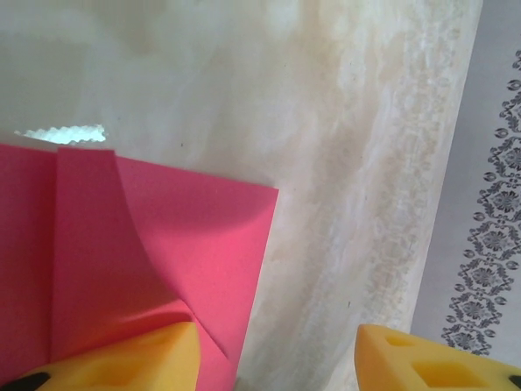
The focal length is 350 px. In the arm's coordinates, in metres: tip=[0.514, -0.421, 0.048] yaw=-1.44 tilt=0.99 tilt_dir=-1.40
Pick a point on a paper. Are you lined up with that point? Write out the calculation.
Paper: at (175, 245)
Where the gripper would land if lowered vertically: (213, 308)
Gap right in the image ≈ -0.010 m
Gap up in the image ≈ 0.028 m
Image right, in the arm's axes = (cos(yaw), sin(yaw)) = (cos(-1.44), sin(-1.44)) = (0.130, -0.991)
Image up, in the arm's axes = (-sin(yaw), cos(yaw)) = (0.991, 0.130)
Move = gap right × image right + gap up × image up = -0.010 × (0.130, -0.991) + 0.028 × (0.991, 0.130) = (0.026, 0.014) m
Target = tip + move = (0.514, -0.421) + (0.026, 0.014) = (0.540, -0.407) m
Distance to move = √(0.026² + 0.014²) = 0.030 m
Lined up (within 0.02 m)? 0.030 ≥ 0.02, so no
